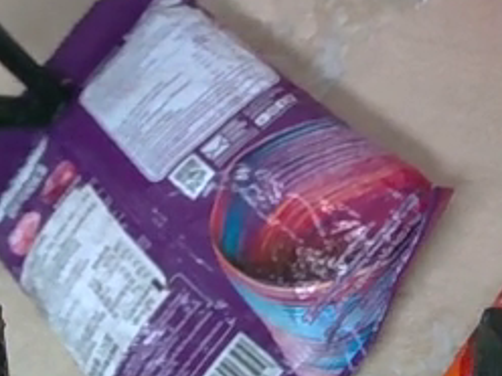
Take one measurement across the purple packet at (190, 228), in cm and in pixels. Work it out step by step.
Real size ≈ 12.2 cm
Edge pixels: (79, 369), (300, 90)
Size in the image = √((300 − 79)² + (369 − 90)²) = 356 px
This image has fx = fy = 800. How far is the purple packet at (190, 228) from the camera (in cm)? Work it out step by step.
Distance from the camera = focal length × real size ÷ size in the image = 800 × 12.2 ÷ 356 = 27.4 cm
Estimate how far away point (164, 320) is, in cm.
25.2
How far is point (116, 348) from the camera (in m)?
0.26
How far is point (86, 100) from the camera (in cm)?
30.6
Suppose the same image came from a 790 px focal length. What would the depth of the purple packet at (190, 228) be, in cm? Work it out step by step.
Distance from the camera = focal length × real size ÷ size in the image = 790 × 12.2 ÷ 356 = 27.1 cm
